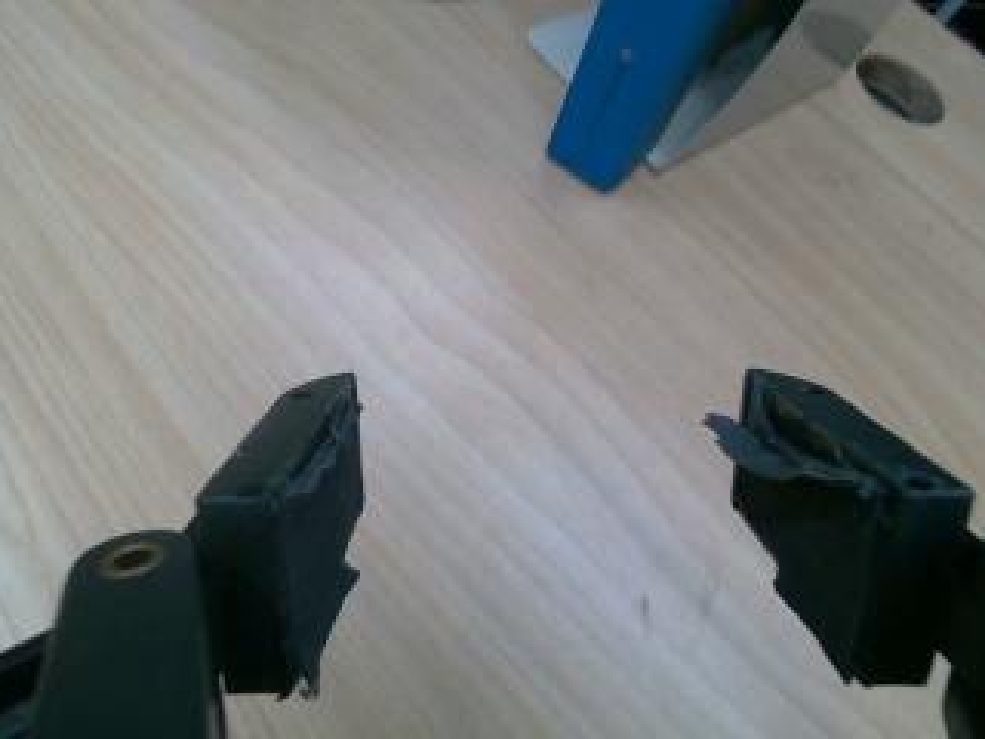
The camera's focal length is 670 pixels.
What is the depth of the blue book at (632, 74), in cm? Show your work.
Physical size ≈ 3.3 cm
Edge pixels: (587, 50), (679, 100)
Apparent size = √((679 - 587)² + (100 - 50)²) = 105 px
Depth = focal length × physical size / apparent size = 670 × 3.3 / 105 = 21.1 cm
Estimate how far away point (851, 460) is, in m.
0.07
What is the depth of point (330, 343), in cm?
18.6
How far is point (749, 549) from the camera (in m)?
0.19
